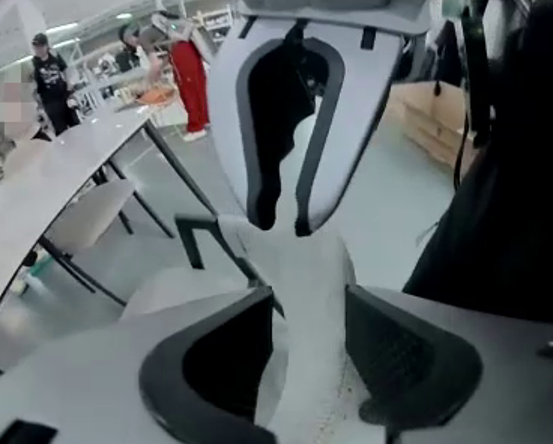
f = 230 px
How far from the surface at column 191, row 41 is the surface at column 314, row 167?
216.6 centimetres
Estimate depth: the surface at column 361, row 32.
8.8 centimetres
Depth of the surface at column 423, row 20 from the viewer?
7.6 centimetres
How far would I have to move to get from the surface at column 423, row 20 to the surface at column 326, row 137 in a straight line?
8.9 centimetres
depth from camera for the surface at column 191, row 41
150.4 centimetres
